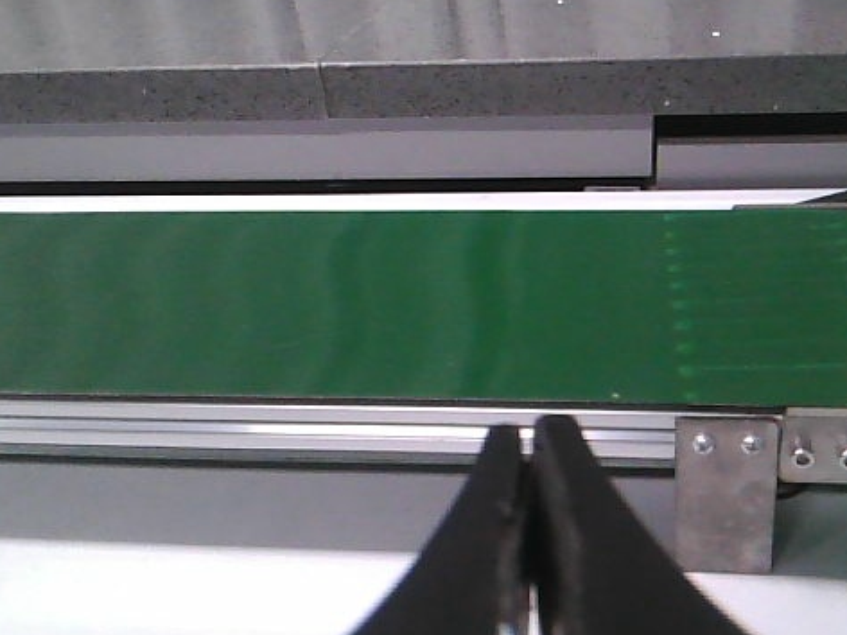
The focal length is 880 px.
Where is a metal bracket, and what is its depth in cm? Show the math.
Location: (727, 454)
Opposite edges: (677, 494), (776, 494)
Apparent size = 776 - 677 = 99 px
Physical size ~ 3.3 cm
Distance = focal length * physical size / apparent size = 880 * 3.3 / 99 = 29.3 cm
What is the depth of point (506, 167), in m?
0.624
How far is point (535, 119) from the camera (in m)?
0.601
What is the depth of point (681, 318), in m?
0.341
